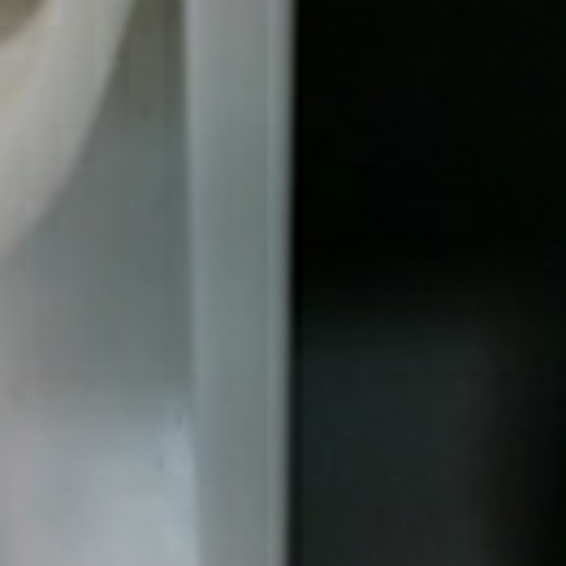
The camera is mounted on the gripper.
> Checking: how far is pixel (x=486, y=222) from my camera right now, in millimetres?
Looks like 91 mm.
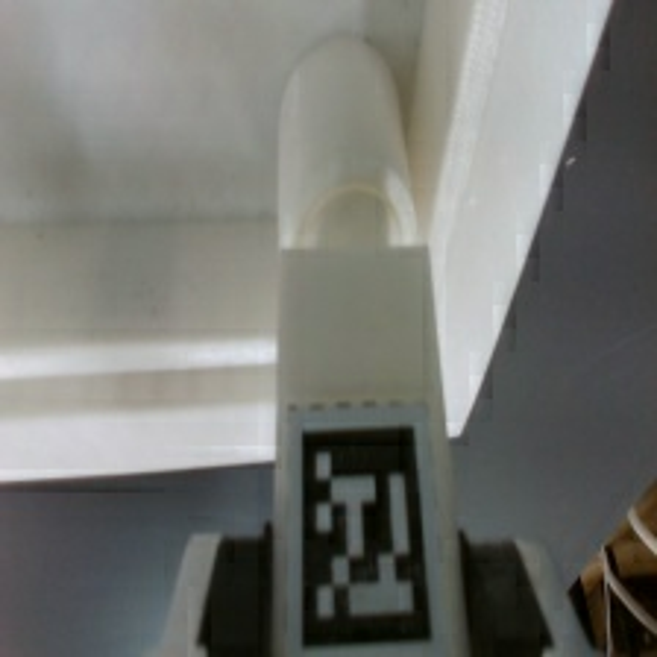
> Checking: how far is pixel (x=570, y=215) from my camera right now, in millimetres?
Looks like 158 mm.
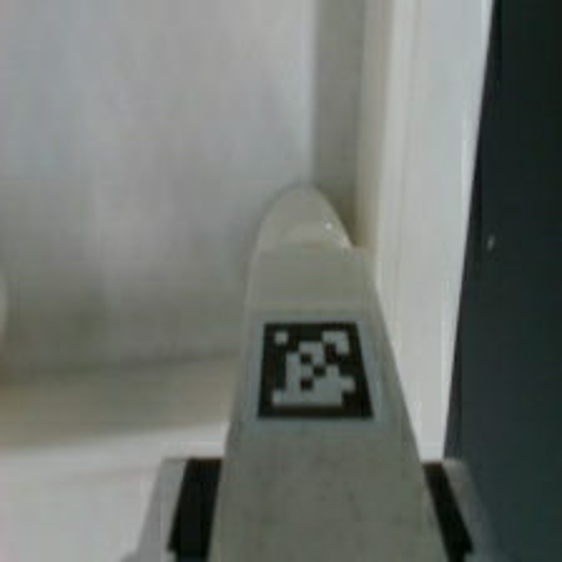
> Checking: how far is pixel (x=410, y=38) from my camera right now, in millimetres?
Looks like 106 mm.
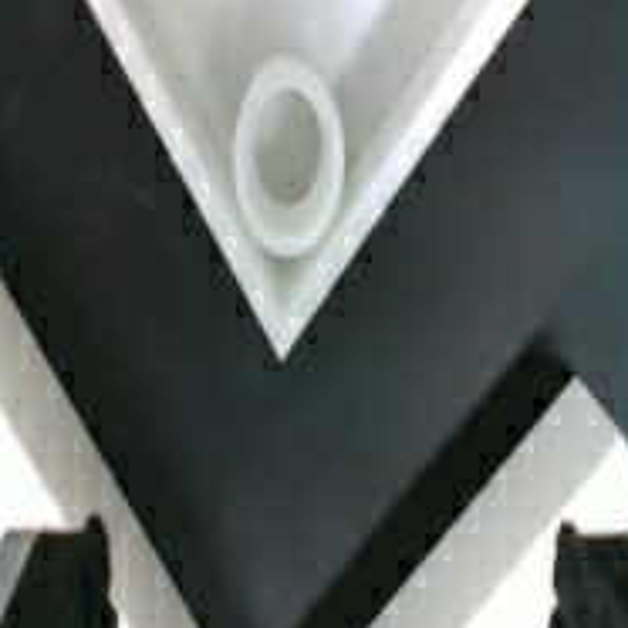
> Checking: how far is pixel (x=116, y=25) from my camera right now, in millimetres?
Looks like 140 mm.
